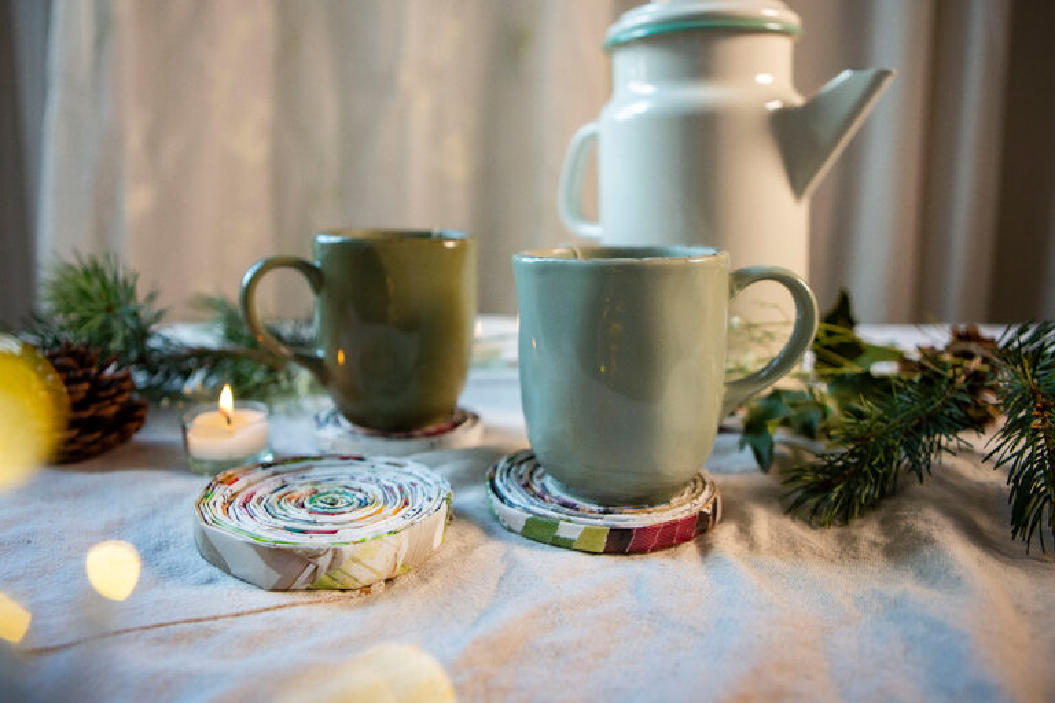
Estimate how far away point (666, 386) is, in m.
0.441
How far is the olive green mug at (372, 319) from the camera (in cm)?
58.0
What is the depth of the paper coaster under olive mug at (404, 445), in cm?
60.4
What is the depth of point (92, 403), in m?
0.590
